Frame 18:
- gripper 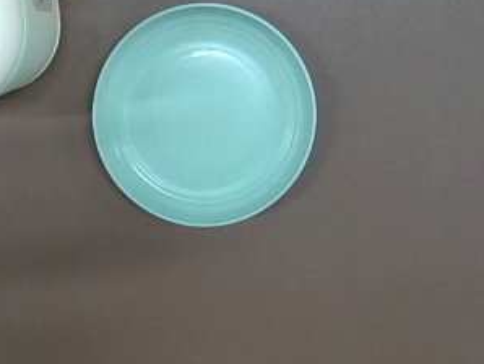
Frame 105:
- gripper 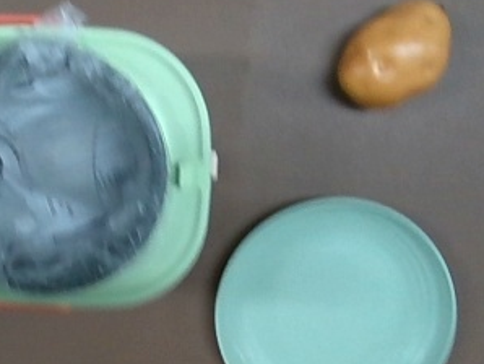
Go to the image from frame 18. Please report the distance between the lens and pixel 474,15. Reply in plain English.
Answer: Pixel 474,15 sits 56.7 cm from the camera.
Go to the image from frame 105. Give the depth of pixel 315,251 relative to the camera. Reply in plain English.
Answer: From the lens, pixel 315,251 is about 52.6 cm away.
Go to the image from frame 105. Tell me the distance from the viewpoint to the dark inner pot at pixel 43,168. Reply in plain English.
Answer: Seen from the camera, the dark inner pot at pixel 43,168 lies at a depth of 33.5 cm.
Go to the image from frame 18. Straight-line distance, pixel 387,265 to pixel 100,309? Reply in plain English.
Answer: Straight-line distance, pixel 387,265 to pixel 100,309: 29.0 cm.
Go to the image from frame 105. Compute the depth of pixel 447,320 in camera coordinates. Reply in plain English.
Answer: As far as I can tell, pixel 447,320 is 52.0 cm from the camera.
